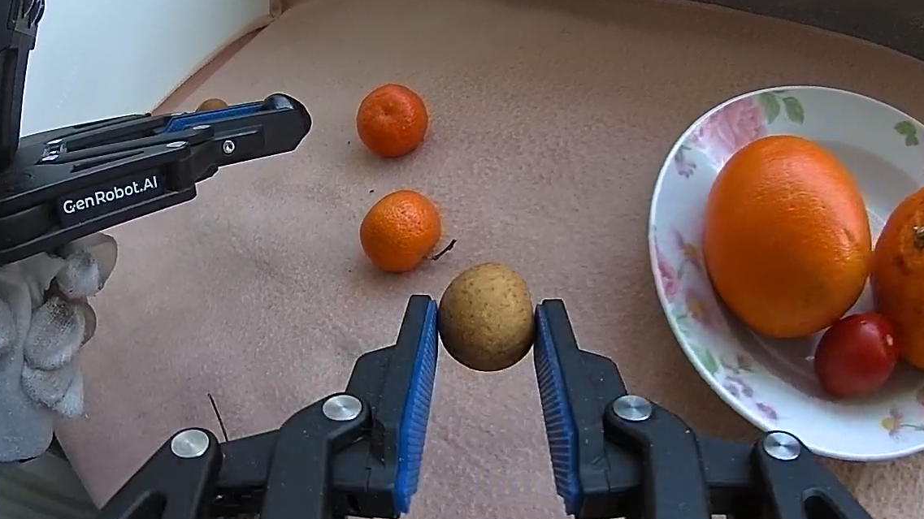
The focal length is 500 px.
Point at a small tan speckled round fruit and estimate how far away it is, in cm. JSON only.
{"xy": [486, 309], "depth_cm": 11.4}
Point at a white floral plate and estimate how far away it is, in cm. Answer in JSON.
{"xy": [766, 378], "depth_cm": 14.5}
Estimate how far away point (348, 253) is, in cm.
24.6
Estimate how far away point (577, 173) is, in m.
0.250
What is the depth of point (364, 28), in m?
0.403
